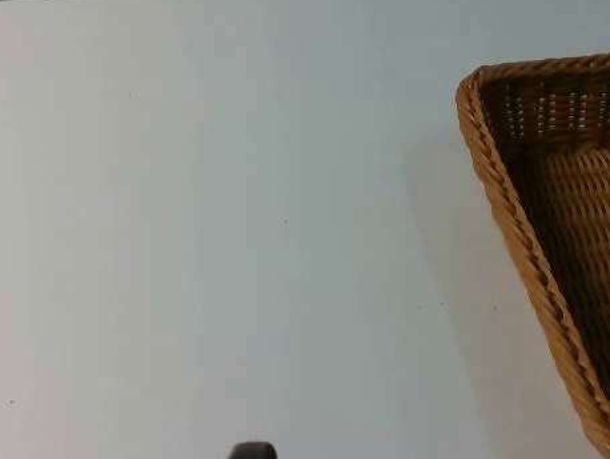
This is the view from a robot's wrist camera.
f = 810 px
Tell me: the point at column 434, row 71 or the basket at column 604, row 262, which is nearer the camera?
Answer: The basket at column 604, row 262.
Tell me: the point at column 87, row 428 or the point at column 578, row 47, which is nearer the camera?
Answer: The point at column 87, row 428.
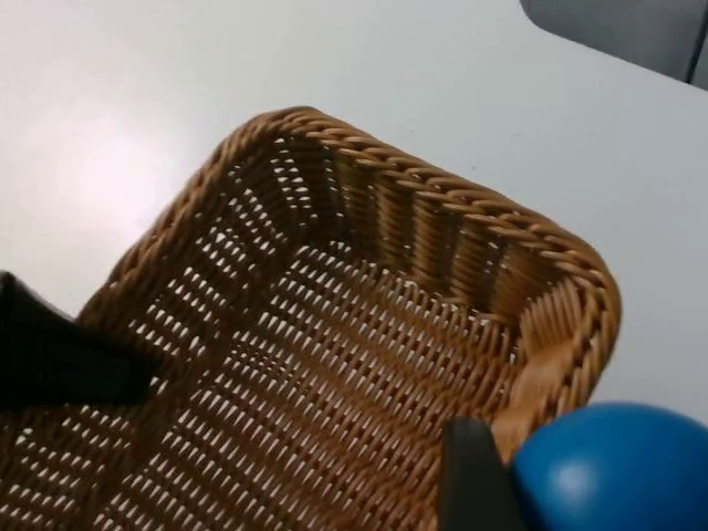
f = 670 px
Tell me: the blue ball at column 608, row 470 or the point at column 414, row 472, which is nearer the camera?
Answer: The blue ball at column 608, row 470.
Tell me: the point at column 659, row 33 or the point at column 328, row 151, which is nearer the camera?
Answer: The point at column 328, row 151.
